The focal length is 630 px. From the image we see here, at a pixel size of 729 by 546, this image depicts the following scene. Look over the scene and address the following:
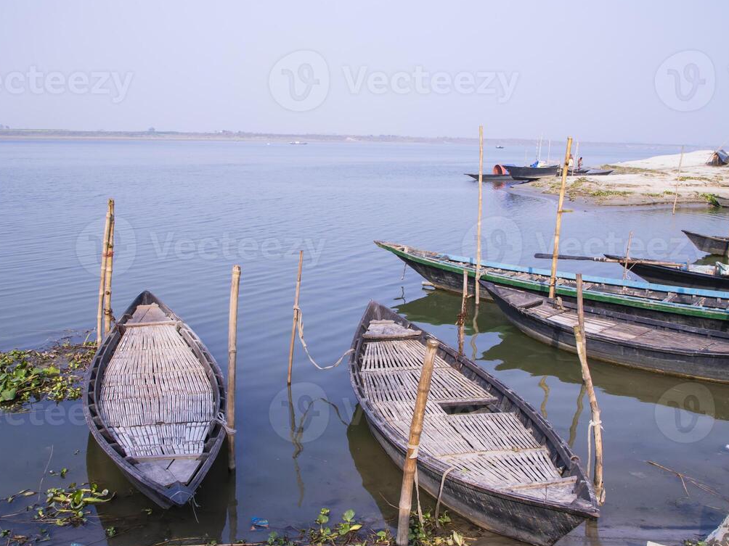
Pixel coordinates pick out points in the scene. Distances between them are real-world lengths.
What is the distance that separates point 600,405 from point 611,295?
3.82 meters

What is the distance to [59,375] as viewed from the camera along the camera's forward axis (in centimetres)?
1050

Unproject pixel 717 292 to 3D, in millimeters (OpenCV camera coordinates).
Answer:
(7330, 412, 13388)

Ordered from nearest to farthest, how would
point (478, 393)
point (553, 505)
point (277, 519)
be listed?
point (553, 505)
point (277, 519)
point (478, 393)

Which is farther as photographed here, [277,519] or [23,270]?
[23,270]

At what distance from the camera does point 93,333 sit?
501 inches

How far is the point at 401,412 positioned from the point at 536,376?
4268 millimetres

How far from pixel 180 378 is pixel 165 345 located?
146cm

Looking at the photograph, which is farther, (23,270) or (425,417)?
(23,270)

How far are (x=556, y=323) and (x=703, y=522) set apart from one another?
5.35 meters

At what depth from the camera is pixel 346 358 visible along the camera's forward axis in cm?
1205

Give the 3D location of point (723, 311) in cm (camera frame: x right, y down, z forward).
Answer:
(694, 75, 1246)

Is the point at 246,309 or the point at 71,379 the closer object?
the point at 71,379

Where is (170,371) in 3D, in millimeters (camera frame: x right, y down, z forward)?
(-2890, 1472, 9369)

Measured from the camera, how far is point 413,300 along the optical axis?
1687cm

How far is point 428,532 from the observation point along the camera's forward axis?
6.69 meters

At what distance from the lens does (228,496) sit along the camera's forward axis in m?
7.54

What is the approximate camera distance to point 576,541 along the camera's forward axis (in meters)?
6.67

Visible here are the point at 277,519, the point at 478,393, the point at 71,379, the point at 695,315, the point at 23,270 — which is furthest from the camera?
the point at 23,270

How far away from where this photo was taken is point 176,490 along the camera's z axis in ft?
20.3

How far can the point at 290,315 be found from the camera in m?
14.3

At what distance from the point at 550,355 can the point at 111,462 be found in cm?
833

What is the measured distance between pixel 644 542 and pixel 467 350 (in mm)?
6813
